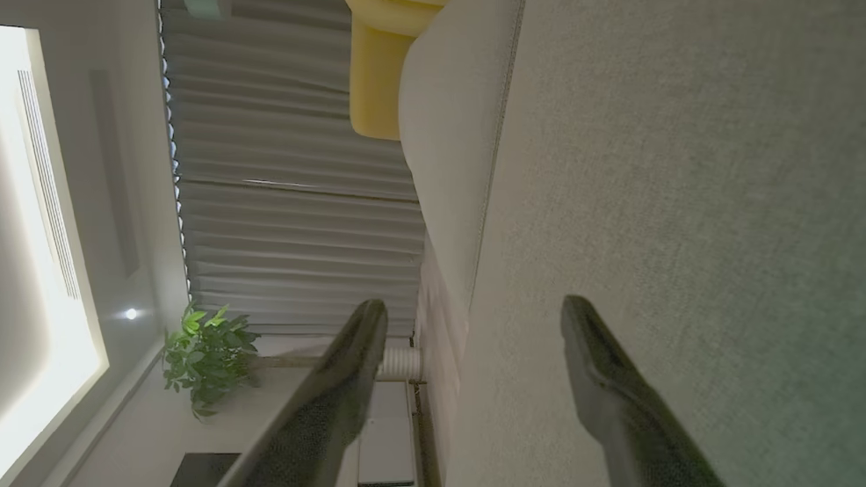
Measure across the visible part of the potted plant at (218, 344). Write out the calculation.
Physical size ~ 79.2 cm
Edges: (175, 391), (245, 316)
Apparent size = sqrt((245 - 175)**2 + (391 - 316)**2) = 103 px
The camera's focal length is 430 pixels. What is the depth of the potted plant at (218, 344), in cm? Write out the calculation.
Distance = focal length * physical size / apparent size = 430 * 79.2 / 103 = 330.6 cm
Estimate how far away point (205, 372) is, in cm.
316.2
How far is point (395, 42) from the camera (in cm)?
249.0
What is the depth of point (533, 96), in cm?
28.7
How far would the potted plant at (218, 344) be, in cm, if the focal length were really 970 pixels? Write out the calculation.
Distance = focal length * physical size / apparent size = 970 * 79.2 / 103 = 745.9 cm
